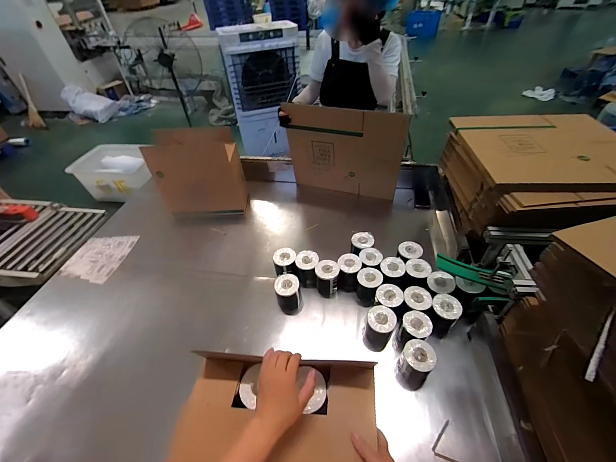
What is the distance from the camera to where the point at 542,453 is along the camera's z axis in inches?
25.53

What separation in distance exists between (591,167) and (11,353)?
2093mm

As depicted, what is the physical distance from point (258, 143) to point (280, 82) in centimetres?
58.0

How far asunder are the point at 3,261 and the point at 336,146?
2.071m

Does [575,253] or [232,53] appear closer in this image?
[575,253]

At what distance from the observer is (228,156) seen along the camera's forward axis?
1264 mm

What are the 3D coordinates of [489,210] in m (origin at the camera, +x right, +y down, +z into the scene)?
(0.613, -0.069, 0.928)

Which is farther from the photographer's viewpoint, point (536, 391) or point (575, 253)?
point (536, 391)

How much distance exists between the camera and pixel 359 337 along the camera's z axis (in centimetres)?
107.3

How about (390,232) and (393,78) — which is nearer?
(393,78)

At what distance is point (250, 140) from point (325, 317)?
213.6 cm

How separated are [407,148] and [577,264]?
74.59 inches

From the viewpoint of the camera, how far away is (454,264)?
1.073 m

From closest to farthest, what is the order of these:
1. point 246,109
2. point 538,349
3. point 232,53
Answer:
point 538,349
point 232,53
point 246,109

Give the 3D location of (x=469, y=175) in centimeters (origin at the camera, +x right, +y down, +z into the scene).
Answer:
(61.4, -21.2, 104.6)

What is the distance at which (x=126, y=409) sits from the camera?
0.908 meters

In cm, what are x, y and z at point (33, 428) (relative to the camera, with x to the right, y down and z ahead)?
(-85.3, 61.2, 85.5)

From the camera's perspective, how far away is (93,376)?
96.3 centimetres

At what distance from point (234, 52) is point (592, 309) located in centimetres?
244.6

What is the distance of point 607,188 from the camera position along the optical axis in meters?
0.755

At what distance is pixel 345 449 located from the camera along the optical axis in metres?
0.518

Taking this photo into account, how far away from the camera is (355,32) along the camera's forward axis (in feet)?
3.705

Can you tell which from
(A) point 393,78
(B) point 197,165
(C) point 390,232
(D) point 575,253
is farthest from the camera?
(C) point 390,232
